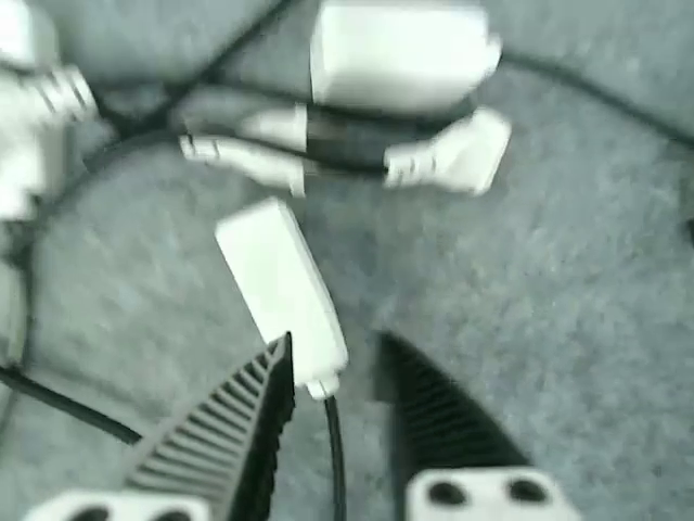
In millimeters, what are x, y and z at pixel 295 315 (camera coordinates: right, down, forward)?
(-11, 17, 137)

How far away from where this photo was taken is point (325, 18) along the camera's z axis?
0.127m

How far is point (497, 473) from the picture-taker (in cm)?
7.7

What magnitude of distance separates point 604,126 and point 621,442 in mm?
104

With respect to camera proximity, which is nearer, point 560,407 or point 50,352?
point 50,352

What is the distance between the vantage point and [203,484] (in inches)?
3.01

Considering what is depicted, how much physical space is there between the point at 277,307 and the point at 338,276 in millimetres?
24

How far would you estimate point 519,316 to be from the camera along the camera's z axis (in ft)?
0.521

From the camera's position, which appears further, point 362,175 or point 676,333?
point 676,333

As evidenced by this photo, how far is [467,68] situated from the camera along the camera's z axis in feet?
0.436

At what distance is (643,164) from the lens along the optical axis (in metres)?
0.160

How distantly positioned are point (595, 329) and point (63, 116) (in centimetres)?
16.8

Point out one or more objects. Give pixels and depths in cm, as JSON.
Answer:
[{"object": "bigger white block", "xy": [397, 55], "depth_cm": 13.0}, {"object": "white oblong socket block", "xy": [283, 286], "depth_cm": 13.5}]

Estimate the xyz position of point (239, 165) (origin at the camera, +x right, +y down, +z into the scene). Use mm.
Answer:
(-28, -26, 142)

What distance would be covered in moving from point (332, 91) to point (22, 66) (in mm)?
79

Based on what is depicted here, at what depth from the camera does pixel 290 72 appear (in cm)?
14.8

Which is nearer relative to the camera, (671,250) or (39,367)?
(39,367)

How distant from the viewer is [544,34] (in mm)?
152
